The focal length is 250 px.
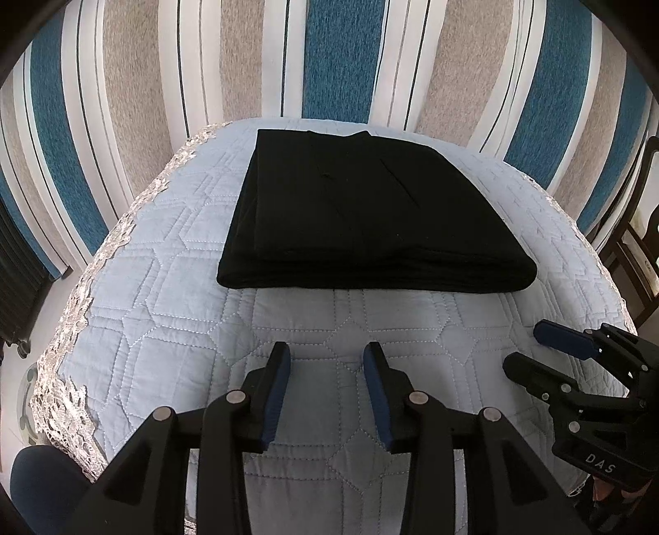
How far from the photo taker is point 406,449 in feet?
0.209

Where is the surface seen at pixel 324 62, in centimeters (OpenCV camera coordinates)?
(-0.2, -40.5, 34.2)

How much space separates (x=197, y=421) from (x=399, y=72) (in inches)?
23.97

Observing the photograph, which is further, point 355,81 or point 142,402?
point 355,81

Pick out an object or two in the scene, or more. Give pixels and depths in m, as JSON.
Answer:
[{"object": "black pants", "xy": [371, 214], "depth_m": 0.156}, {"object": "quilted table cover", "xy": [165, 288], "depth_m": 0.145}]

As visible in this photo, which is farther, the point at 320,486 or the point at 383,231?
the point at 383,231

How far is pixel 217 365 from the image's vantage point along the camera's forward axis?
0.118 metres

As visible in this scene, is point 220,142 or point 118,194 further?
point 118,194

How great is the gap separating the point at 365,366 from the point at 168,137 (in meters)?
0.598

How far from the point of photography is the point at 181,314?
13.4 centimetres

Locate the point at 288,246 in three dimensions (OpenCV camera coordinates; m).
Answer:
(-0.019, -0.018, 0.129)

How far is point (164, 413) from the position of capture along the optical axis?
64 mm

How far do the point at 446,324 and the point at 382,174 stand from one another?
13.2cm

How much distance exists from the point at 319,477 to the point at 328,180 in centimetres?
18.6

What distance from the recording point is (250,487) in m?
0.081

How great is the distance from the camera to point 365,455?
3.80 inches

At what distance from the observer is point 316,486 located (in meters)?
0.085

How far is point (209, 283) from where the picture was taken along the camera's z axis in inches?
5.90
